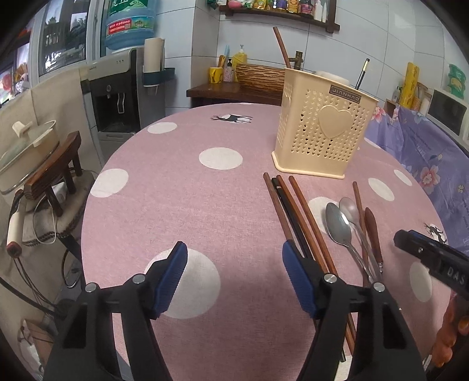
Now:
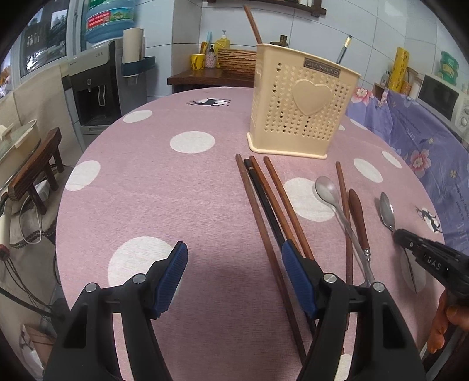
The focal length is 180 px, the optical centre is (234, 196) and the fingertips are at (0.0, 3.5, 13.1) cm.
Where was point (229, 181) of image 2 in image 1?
[259, 198]
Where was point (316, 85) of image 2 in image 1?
[339, 110]
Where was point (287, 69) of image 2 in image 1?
[314, 95]
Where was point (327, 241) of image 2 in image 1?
[346, 255]
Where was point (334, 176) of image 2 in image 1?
[352, 195]
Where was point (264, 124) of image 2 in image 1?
[291, 145]
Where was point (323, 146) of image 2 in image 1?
[342, 167]
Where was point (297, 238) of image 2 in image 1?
[321, 252]
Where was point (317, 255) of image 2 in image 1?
[338, 267]
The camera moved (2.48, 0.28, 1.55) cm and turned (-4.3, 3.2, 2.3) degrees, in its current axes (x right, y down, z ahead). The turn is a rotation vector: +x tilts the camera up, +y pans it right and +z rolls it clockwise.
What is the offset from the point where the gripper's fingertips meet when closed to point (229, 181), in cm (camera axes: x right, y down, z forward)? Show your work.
Same point in image 1: (259, 198)
Lens distortion: small
Corrected for the turn = (259, 198) rotated by (4.3, -3.2, -2.3) degrees = (249, 184)
Shift in x = 249 - 229 = 20 px
Pixels from centre = 249 - 234 = 15 px
Depth = (focal length · move right - pixels from centre · move ahead) / shift = (180 · 2.48 - 15 · 1.55) / 20 = (446.4 - 23.25) / 20 = 423.15 / 20 = 21.2 cm
Right of the camera = (x - centre x) · depth / focal length = (229 - 234) · 21.2 / 180 = -0.6 cm
Down from the camera = (y - centre y) · depth / focal length = (181 - 196) · 21.2 / 180 = -1.8 cm
From the fingertips = (right, down, depth) - fingertips = (-0.6, -1.8, 21.2) - (0.0, 3.5, 13.1) = (-0.6, -5.3, 8.1) cm
Is that point where the fingertips would close? no
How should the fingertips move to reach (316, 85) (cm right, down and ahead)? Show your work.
Same point in image 1: (339, 110)
Lens distortion: too large to triangulate
Depth ≈ 17.9 cm
Right of the camera ≈ 10.3 cm
Down from the camera ≈ -14.1 cm
From the fingertips = (right, down, depth) - fingertips = (10.3, -14.1, 17.9) - (0.0, 3.5, 13.1) = (10.3, -17.6, 4.8) cm
Is that point where the fingertips would close? no
